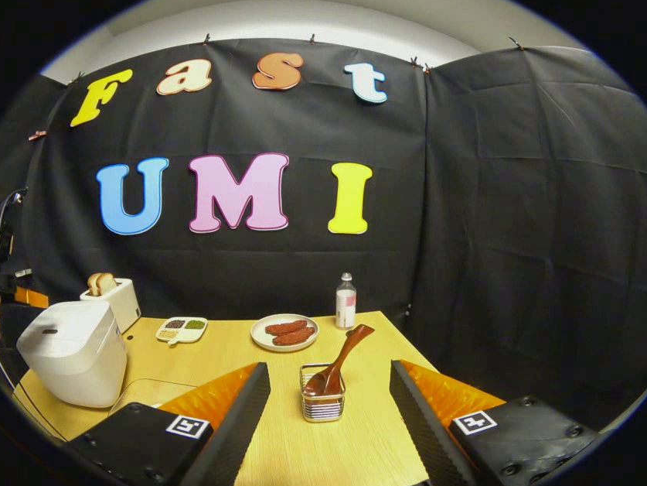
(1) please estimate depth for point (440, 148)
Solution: Depth: 100.1 cm.
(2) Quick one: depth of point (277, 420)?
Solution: Somewhere near 34.1 cm.
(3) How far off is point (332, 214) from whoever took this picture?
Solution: 95.0 cm.
